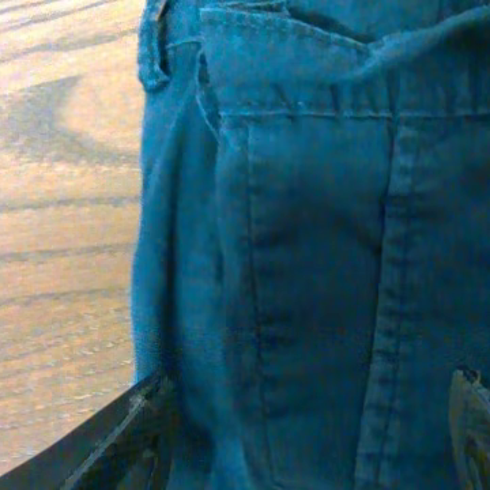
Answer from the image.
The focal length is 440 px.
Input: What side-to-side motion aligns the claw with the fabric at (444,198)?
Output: 1.3 in to the right.
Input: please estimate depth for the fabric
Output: About 4.1 in.
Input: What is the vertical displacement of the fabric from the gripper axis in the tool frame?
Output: 1.5 in up.
